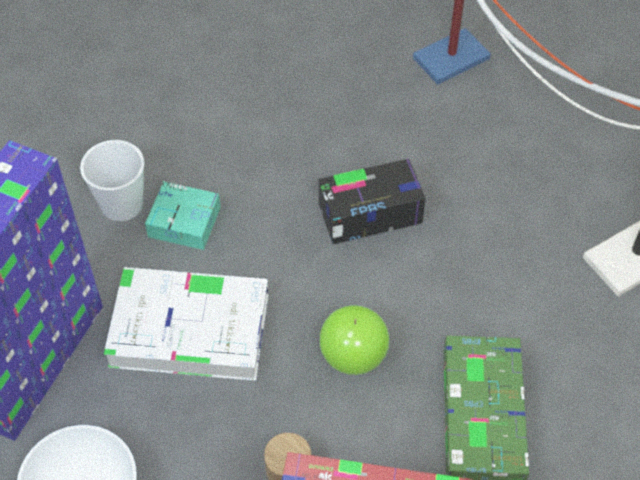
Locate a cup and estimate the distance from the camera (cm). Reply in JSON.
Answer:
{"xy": [113, 173], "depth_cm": 148.7}

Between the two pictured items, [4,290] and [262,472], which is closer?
[4,290]

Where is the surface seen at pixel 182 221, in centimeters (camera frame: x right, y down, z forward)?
(-17.5, -2.3, 144.3)

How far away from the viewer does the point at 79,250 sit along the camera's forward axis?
1.288 metres

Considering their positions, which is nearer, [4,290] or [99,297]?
[4,290]

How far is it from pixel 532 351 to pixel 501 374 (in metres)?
0.079

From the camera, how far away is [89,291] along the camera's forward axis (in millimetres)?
1354

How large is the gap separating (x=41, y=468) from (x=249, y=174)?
0.481 meters

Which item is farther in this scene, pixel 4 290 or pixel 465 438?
pixel 465 438

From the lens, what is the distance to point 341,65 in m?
1.635

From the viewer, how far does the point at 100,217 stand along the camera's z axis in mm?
1485

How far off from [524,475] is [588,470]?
0.088m

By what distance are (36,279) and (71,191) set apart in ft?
1.030

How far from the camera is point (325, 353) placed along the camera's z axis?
132.3cm

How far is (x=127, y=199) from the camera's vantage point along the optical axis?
1438 mm

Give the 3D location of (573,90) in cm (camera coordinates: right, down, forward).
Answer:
(35.9, -21.1, 160.8)

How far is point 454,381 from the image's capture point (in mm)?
1309

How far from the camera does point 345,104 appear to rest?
1593mm
